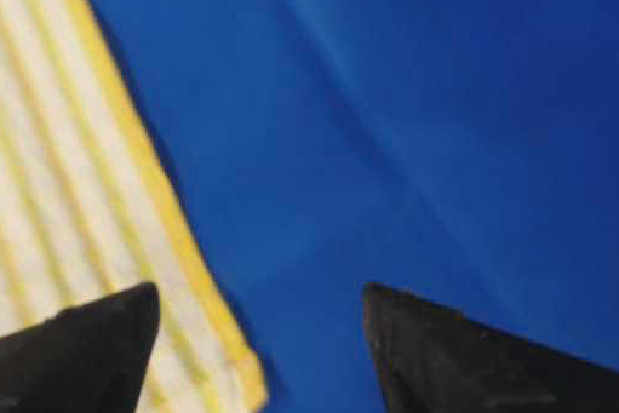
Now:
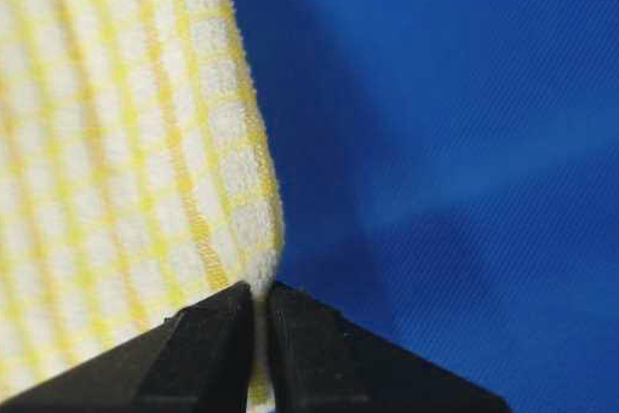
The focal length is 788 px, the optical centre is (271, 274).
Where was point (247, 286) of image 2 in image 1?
on the gripper
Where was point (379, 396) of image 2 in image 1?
on the gripper
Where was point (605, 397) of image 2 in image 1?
out of view
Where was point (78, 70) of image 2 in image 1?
out of view
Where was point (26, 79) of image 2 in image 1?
out of view
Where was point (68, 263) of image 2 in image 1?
out of view
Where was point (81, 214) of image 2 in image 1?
out of view
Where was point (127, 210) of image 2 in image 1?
out of view
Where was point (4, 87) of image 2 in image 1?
out of view
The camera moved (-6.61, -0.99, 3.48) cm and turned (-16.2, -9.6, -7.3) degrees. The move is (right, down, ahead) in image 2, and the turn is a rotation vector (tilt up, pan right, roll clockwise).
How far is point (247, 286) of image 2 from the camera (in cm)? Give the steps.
Match in image 1: it moves with the camera, so can't triangulate
Depth by eye ≈ 14.4 cm
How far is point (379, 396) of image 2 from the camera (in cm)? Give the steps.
Match in image 1: it moves with the camera, so can't triangulate
Depth by eye ≈ 9.0 cm
